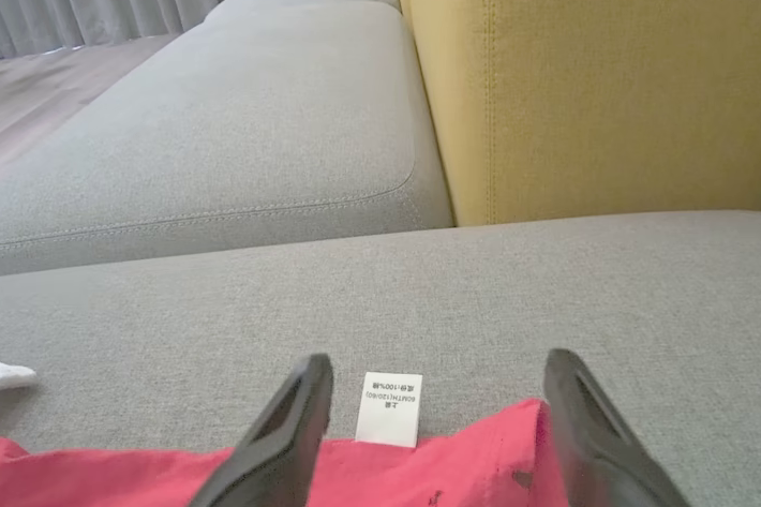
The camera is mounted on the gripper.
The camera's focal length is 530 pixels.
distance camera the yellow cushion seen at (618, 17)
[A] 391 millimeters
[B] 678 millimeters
[A]
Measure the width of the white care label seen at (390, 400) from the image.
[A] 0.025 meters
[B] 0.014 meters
[A]
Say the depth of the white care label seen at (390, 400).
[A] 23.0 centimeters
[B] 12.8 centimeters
[A]
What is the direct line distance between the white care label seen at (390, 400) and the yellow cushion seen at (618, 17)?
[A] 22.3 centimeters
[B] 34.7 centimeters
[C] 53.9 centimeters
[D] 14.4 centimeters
[B]
